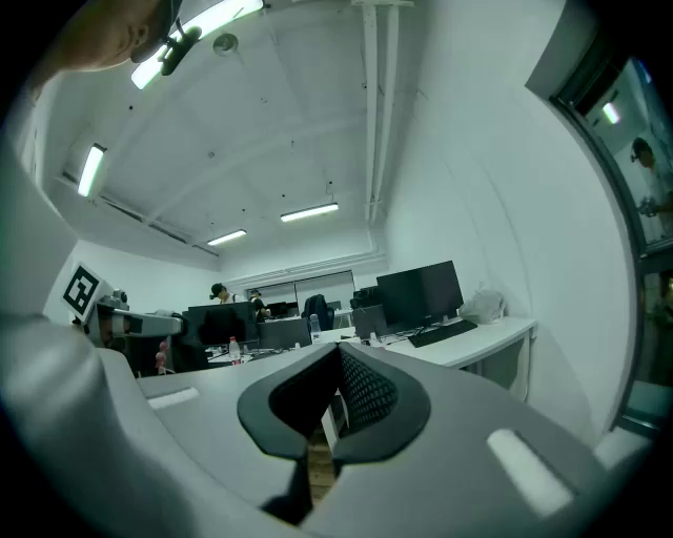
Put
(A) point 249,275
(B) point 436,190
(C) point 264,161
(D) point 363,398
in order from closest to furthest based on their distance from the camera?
(D) point 363,398, (B) point 436,190, (C) point 264,161, (A) point 249,275

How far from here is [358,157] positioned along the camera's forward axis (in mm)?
2526

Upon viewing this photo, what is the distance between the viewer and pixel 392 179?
2.559 metres

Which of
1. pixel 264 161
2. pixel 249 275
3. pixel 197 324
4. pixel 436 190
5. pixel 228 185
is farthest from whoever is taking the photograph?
pixel 249 275

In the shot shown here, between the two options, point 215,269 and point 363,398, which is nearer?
point 363,398

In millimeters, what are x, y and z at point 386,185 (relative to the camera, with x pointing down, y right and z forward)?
(-1622, 966, 2949)

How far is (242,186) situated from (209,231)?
2.103 meters

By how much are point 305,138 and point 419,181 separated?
1.802 meters

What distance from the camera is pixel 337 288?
4.452 meters

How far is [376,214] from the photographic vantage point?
394.2cm

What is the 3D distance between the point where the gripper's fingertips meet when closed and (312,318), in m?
1.379

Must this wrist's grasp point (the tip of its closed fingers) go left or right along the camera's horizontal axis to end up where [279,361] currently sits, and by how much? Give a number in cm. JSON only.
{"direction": "left", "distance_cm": 2.3}

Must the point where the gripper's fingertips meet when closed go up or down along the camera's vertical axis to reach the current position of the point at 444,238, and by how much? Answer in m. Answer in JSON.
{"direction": "up", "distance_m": 0.332}

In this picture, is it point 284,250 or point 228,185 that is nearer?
point 228,185

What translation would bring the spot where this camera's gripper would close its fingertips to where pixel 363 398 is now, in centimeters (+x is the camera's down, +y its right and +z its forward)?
(1.7, 2.0, -3.9)

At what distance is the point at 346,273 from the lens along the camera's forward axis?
4494 millimetres

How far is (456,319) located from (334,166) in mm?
2985

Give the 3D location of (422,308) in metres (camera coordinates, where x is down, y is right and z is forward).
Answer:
(0.303, 0.581, 1.008)

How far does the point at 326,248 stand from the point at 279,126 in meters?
2.853

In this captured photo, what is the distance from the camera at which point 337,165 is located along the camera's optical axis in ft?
8.747

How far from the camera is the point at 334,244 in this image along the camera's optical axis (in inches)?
160.39

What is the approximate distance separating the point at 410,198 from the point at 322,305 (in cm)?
194.3

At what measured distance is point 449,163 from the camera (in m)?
1.035

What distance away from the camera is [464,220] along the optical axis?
1.073 m

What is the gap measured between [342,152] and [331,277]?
10.375ft

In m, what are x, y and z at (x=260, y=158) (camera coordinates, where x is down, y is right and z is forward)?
(-1.795, -1.318, 2.194)

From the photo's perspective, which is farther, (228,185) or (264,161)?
(228,185)
